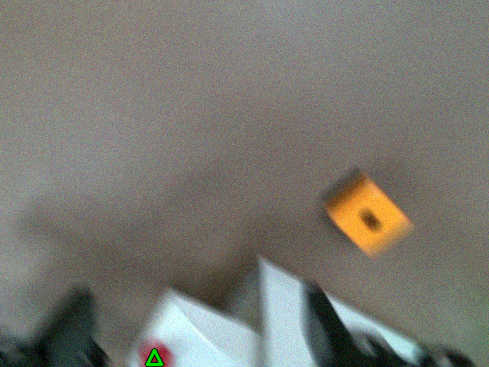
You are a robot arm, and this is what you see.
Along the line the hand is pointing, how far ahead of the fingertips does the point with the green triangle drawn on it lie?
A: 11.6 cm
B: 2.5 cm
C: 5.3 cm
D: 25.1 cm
D
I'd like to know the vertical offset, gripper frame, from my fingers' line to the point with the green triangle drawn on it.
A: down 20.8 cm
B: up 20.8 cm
A
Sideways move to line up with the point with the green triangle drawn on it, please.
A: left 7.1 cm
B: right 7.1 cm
A
